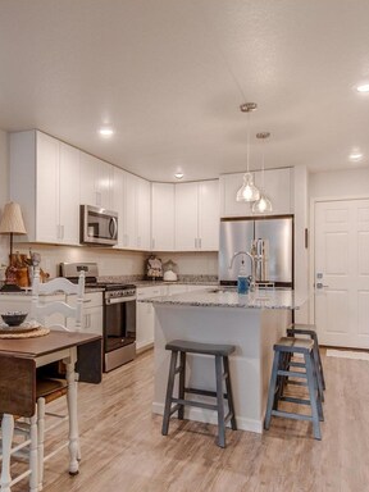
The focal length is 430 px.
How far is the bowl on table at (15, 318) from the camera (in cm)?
234.0
